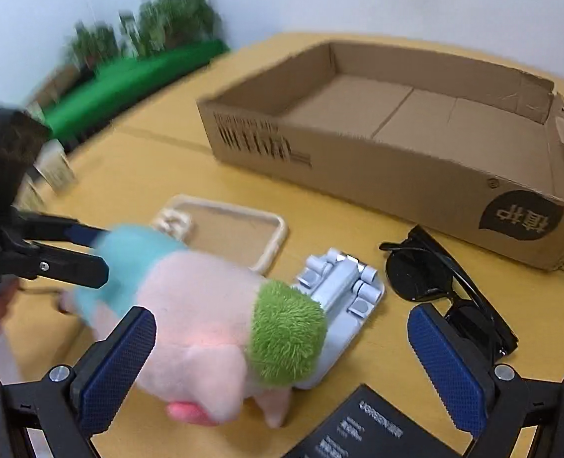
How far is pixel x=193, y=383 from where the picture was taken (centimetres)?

I'd say 12.3 centimetres.

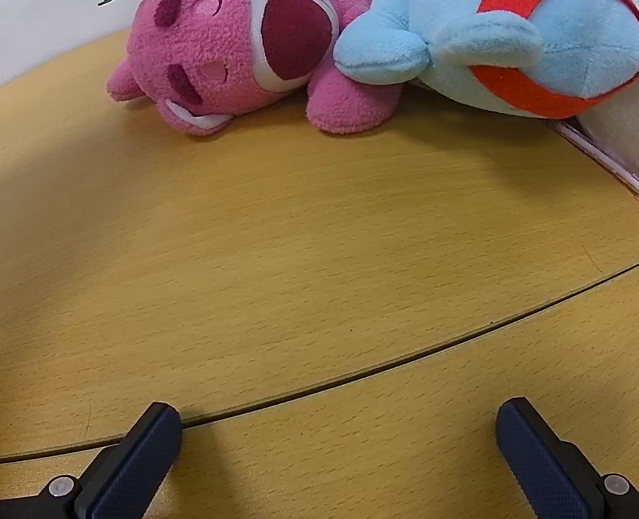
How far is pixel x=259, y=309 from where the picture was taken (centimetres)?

I'd say 14.2 centimetres.

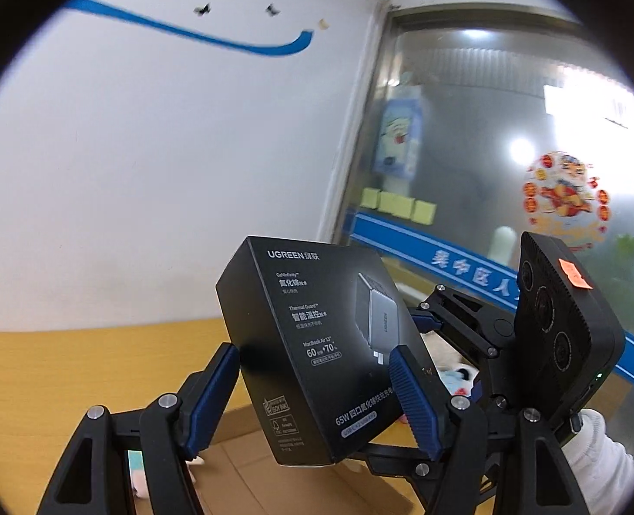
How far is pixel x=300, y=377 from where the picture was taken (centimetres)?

I'd say 8.6 centimetres.

